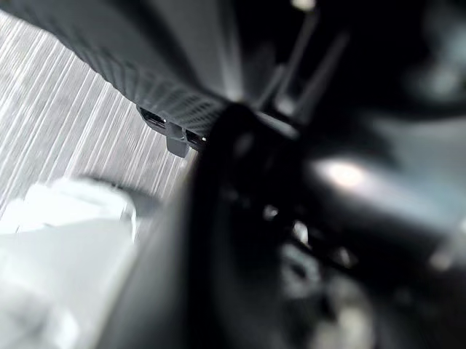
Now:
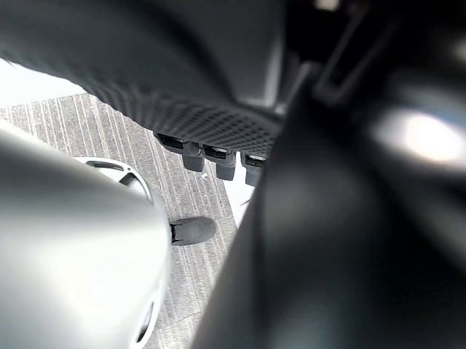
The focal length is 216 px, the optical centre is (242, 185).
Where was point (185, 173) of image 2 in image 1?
[167, 157]
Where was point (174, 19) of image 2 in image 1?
moved
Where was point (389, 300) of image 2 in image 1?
on the gripper
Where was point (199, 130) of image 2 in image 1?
on the gripper
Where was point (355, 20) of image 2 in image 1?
on the gripper
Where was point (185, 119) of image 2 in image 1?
on the gripper
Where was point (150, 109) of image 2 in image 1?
on the gripper
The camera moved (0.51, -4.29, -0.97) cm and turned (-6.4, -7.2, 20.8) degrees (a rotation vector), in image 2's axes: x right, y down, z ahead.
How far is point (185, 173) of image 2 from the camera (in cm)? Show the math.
In image 1: (167, 157)
Lens distortion: small
Without the rotation = (167, 157) rotated by (6.4, 7.2, -20.8) degrees = (186, 157)
Parallax in y = 157 - 173 = -16 px
Pixels from centre = 157 - 185 = -28 px
Depth = (focal length * move down - pixels from centre * move ahead) / parallax = (216 * (-4.29) - (-28) * (-0.97)) / (-16) = (-926.64 - 27.16) / (-16) = -953.8 / (-16) = 59.6 cm
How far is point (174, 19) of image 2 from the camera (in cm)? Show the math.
In image 1: it moved, so can't triangulate
Depth by eye ≈ 4.2 cm
